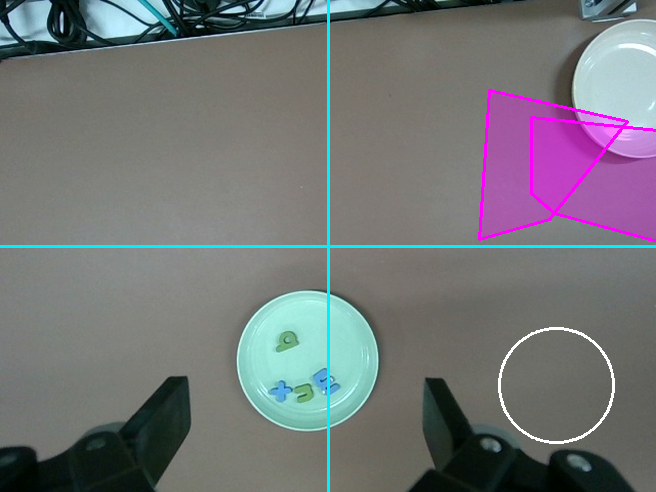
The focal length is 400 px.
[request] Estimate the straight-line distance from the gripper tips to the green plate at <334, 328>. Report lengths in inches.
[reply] 16.6 in
